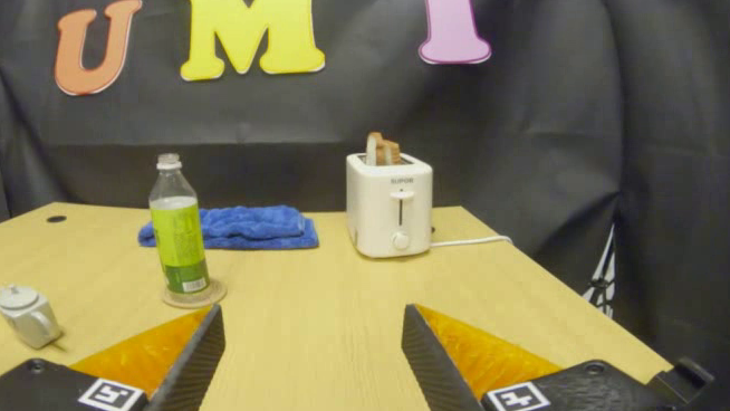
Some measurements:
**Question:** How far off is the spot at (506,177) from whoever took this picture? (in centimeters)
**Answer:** roughly 79.6 centimeters

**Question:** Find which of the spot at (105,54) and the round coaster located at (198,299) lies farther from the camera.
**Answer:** the spot at (105,54)

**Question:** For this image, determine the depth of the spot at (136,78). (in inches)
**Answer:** roughly 29.2 inches

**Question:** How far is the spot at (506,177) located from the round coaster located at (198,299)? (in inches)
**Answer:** roughly 27.4 inches

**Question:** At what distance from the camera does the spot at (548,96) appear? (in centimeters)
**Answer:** roughly 72.0 centimeters

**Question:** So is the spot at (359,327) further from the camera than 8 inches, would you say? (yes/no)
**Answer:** yes

